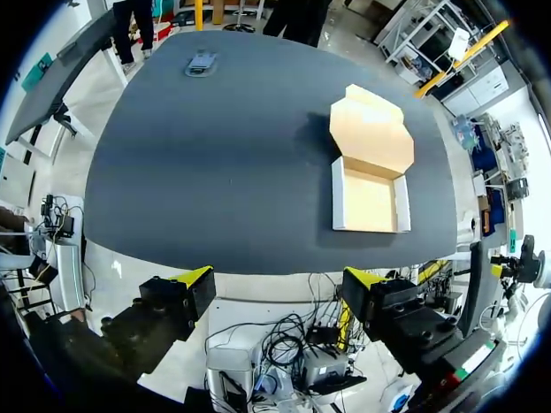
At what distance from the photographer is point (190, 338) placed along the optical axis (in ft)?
2.837

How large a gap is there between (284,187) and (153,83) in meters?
0.432

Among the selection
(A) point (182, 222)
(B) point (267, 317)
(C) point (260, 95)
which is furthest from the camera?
(B) point (267, 317)

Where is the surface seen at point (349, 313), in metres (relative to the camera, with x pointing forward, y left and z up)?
(1.065, -0.508, -0.743)

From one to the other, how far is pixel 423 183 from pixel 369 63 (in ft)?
7.856

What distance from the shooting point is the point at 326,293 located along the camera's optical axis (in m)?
1.071

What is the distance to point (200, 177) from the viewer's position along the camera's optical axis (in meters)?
0.316

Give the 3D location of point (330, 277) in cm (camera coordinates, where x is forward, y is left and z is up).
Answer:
(109.9, -34.8, -45.4)

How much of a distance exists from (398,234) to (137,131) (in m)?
0.656

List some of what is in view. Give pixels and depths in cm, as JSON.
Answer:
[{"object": "box", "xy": [371, 199], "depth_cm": 38.3}]

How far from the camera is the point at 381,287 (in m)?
0.071

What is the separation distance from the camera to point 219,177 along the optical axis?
0.324m

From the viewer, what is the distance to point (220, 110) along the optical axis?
34.6cm

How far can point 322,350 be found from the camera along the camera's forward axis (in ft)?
2.774

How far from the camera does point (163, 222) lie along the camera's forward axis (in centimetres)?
28.9

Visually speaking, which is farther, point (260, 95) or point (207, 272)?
point (260, 95)

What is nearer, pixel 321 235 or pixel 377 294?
pixel 377 294

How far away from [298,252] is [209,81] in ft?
1.415
